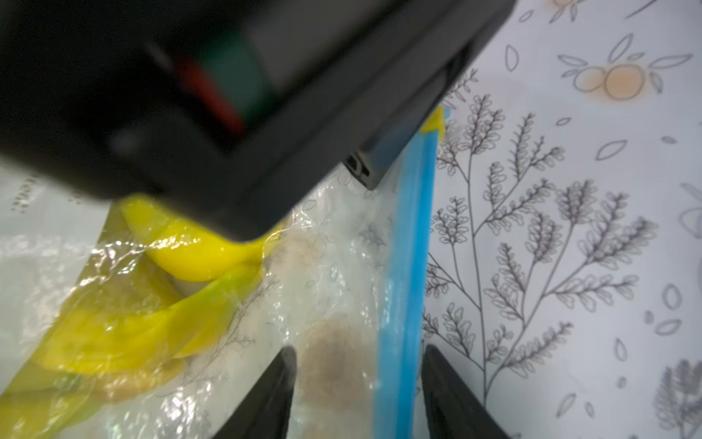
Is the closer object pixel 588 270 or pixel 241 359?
pixel 588 270

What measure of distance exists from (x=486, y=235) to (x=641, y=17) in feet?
0.31

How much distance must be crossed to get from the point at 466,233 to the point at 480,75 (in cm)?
6.7

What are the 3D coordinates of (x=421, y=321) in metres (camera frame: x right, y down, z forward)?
(0.027, 0.040, 0.101)

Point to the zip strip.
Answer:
[408, 265]

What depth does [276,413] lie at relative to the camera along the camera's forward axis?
76mm

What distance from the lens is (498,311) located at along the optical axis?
93 millimetres

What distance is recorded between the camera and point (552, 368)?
0.09 m

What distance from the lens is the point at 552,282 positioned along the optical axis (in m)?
0.09

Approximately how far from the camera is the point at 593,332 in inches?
3.25

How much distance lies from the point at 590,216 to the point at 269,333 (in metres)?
0.15

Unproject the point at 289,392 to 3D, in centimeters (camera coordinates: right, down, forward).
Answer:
(-2.3, 5.9, 8.9)

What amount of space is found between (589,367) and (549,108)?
0.290 ft

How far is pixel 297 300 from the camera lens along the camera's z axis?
127 mm

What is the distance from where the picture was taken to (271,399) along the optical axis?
0.07 metres

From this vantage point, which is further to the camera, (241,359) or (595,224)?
(241,359)

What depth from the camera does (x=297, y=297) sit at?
0.13 meters

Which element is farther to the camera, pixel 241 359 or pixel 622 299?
pixel 241 359
